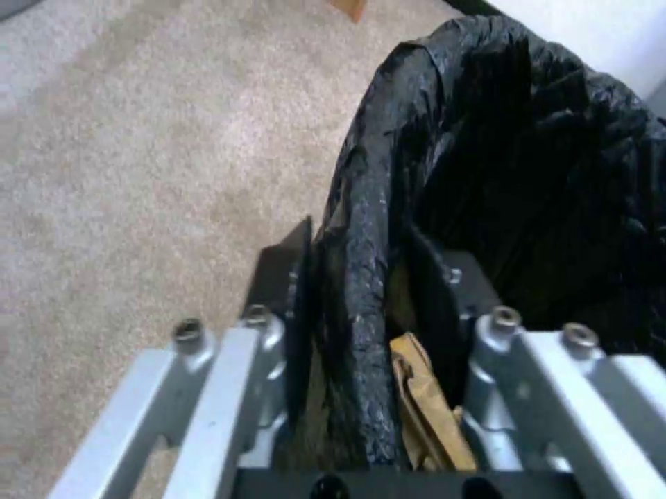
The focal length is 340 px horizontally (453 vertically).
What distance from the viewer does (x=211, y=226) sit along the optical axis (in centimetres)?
39.1

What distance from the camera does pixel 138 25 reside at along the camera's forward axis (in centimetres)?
49.1

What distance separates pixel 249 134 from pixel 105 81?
0.18 meters

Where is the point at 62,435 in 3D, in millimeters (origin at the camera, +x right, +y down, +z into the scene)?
(-214, 110, 265)

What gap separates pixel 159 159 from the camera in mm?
406

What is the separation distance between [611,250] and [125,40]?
575mm

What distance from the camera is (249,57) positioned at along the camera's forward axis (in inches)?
21.51

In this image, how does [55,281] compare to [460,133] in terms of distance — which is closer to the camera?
[460,133]

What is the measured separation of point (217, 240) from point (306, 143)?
18.9cm

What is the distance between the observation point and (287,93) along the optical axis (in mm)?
540

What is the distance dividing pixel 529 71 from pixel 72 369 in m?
0.37

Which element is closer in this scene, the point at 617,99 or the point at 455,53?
the point at 455,53

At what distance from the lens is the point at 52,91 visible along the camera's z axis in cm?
39.6

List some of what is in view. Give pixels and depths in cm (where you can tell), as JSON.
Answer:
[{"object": "trash bin", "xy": [528, 173], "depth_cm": 19.7}, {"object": "tan crumpled scrap", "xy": [423, 396]}]

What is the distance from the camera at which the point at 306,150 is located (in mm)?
499

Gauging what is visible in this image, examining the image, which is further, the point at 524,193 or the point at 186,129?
the point at 186,129

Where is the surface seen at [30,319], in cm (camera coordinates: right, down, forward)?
(-26.3, 4.6, 29.1)

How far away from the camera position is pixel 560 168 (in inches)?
7.60
